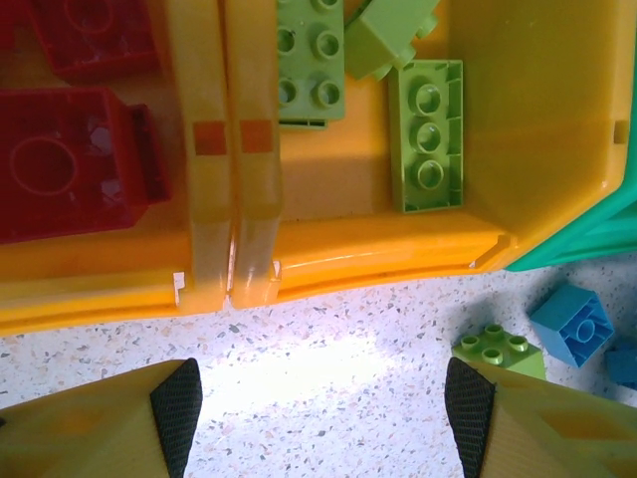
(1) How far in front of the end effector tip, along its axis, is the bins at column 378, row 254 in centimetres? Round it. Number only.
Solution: 5
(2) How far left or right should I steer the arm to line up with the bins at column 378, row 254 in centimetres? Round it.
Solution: 2 right
